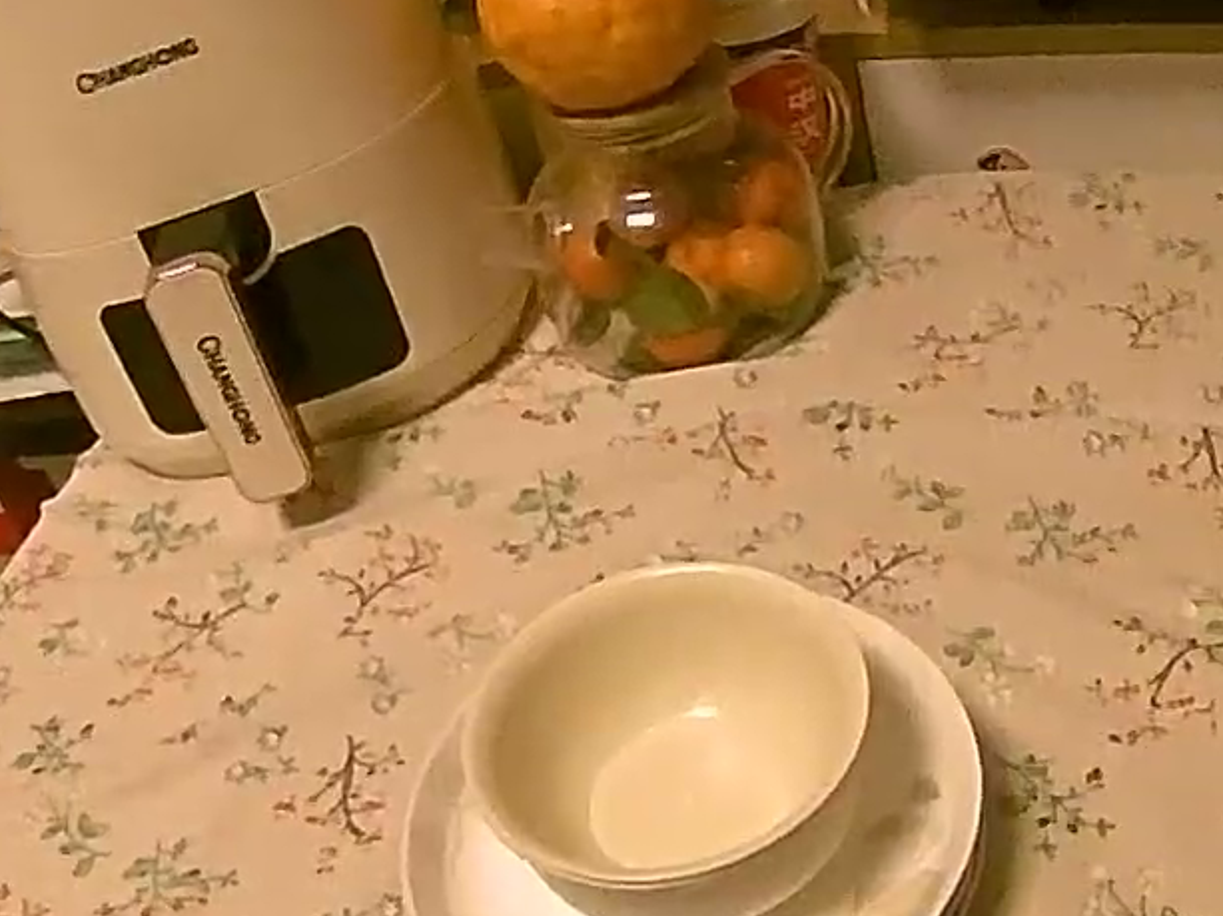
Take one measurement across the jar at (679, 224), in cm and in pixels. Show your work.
Physical span ~ 12.0 cm
Edges: (658, 101), (704, 364)
Span in pixels = sqrt((704 - 658)**2 + (364 - 101)**2) = 267 px
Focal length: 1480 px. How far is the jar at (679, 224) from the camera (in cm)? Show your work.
Depth = focal length * physical span / span in pixels = 1480 * 12.0 / 267 = 66.5 cm
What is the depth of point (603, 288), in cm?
67.4
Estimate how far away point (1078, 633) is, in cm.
50.6
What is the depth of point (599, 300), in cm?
67.8
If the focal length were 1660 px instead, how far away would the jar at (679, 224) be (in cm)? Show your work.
Depth = focal length * physical span / span in pixels = 1660 * 12.0 / 267 = 74.6 cm
